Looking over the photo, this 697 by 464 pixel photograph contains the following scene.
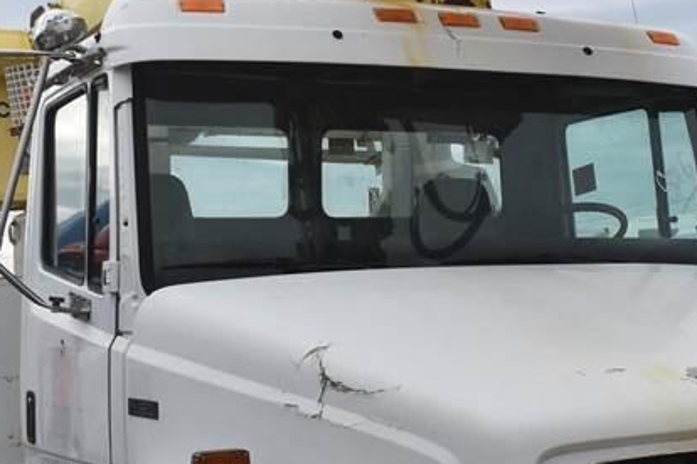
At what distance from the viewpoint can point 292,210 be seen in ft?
14.6

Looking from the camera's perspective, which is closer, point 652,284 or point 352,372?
point 352,372

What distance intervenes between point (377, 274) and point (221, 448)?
72cm

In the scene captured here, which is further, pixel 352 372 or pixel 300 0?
pixel 300 0

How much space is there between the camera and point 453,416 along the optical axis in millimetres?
3287

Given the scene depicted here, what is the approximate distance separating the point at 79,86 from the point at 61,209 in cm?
44

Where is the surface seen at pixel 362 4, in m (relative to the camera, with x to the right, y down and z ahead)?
(0.05, -0.73, 4.82)

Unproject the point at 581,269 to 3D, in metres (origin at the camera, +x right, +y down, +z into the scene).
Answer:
(0.70, 0.11, 4.49)

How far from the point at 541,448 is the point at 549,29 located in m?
2.18

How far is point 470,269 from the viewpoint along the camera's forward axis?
4392 mm

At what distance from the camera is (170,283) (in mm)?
4335

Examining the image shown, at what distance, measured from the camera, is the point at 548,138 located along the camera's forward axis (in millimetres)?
4864

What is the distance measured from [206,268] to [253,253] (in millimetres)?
141

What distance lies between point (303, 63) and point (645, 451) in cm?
188

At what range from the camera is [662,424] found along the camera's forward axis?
3.25m

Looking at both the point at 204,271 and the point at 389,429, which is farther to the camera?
the point at 204,271

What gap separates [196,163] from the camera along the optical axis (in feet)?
14.6

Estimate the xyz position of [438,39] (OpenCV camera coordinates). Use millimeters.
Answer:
(288, -616, 4794)

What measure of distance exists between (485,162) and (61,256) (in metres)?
1.44

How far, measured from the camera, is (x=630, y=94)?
507cm

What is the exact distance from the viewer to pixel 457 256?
14.8ft
